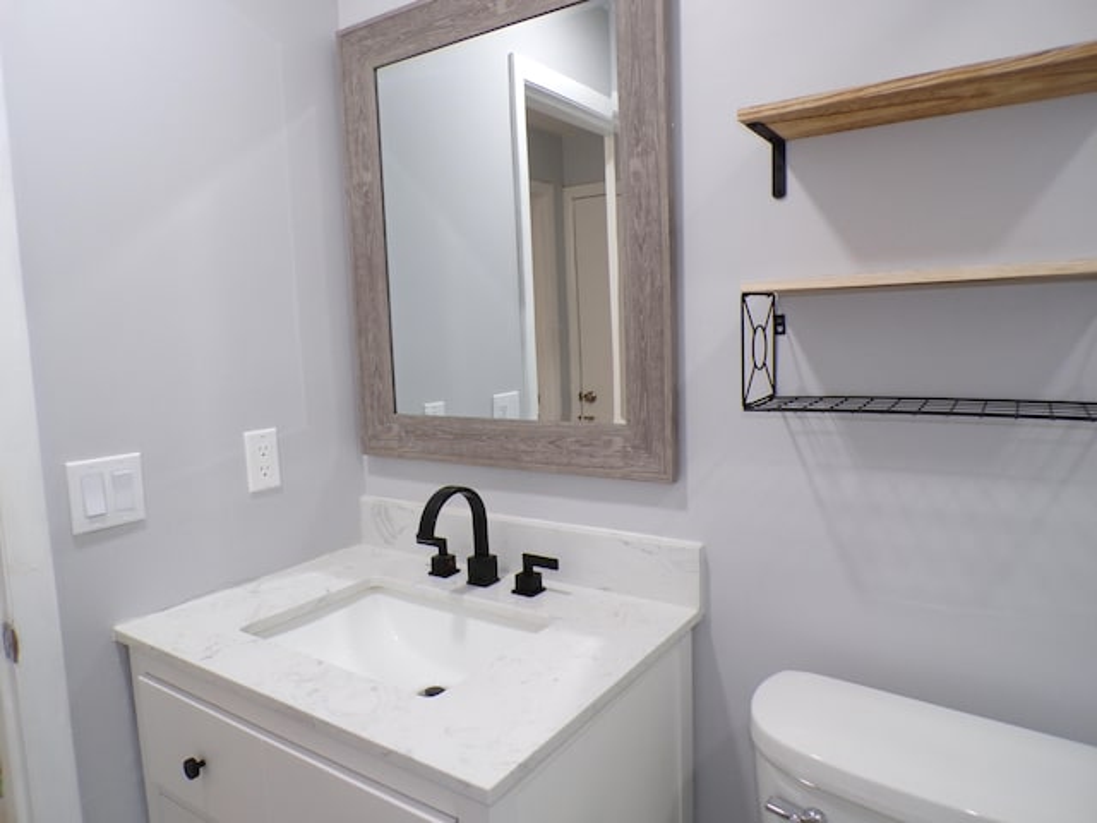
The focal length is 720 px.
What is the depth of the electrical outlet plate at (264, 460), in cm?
144.1
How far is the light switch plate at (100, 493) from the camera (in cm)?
119.1
